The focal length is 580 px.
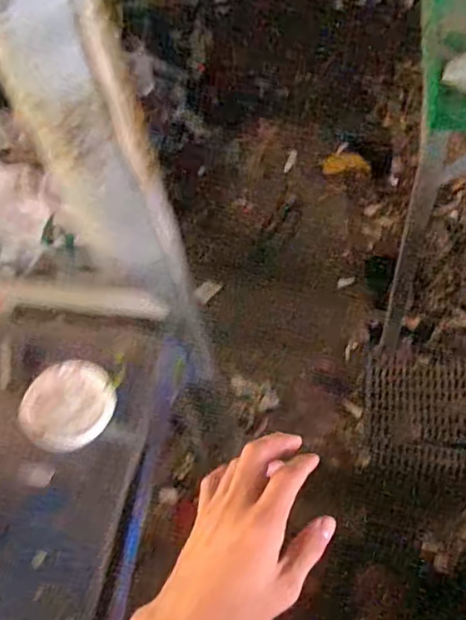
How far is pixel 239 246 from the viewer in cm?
200.5

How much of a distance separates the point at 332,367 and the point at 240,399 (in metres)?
0.295

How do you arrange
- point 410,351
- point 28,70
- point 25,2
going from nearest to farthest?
1. point 25,2
2. point 28,70
3. point 410,351

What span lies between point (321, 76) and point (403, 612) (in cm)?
195.6

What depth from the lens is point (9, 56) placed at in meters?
0.572

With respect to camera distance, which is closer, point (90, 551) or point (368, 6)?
point (90, 551)

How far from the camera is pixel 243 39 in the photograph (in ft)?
7.928

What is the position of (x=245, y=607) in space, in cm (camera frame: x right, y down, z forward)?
(0.8, 18.9, 34.8)

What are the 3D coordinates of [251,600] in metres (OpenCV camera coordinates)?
(0.012, 0.185, 0.349)

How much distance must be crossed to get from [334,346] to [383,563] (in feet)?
2.080

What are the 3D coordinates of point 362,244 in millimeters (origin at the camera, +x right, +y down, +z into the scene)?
(430, -208, 1909)

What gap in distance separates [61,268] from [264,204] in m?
0.689

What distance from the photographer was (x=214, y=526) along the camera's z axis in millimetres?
375

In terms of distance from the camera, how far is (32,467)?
0.618 meters

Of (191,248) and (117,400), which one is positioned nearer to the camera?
(117,400)

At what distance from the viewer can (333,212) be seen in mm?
1973

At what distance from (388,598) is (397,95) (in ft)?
5.267

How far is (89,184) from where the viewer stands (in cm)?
67.4

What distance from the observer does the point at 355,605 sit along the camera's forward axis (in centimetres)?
126.7

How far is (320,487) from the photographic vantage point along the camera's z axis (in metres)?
1.468

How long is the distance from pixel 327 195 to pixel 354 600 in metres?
1.297

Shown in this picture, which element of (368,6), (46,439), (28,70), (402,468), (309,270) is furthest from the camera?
(368,6)

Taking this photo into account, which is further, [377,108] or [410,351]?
[377,108]
